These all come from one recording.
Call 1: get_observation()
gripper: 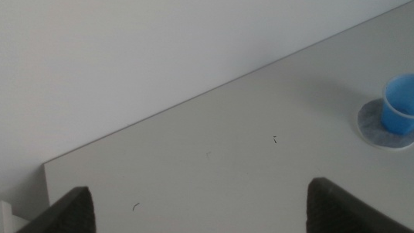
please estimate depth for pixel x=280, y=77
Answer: The z-distance from the camera to pixel x=280, y=77 is 640 mm.
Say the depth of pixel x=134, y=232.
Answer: The depth of pixel x=134, y=232 is 544 mm.
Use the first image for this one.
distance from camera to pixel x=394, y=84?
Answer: The distance from the camera to pixel x=394, y=84 is 507 mm.
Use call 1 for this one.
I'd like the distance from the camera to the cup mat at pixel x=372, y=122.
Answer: The cup mat at pixel x=372, y=122 is at a depth of 555 mm.
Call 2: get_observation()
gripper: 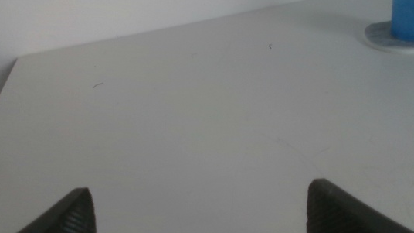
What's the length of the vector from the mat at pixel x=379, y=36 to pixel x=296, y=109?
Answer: From the mat at pixel x=379, y=36 to pixel x=296, y=109 it is 203 mm.
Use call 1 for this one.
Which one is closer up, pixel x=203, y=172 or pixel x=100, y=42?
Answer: Of pixel x=203, y=172 and pixel x=100, y=42, nearest the camera position is pixel x=100, y=42.
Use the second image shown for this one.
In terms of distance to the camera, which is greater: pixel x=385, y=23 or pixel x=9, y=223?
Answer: Between pixel x=385, y=23 and pixel x=9, y=223, the one lying at greater depth is pixel x=385, y=23.
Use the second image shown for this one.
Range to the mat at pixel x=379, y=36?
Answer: The photo places the mat at pixel x=379, y=36 at a depth of 502 mm.
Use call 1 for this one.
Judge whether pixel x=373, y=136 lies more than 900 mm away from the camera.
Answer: no
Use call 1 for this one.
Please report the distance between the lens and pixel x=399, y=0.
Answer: The distance from the camera to pixel x=399, y=0 is 648 mm.
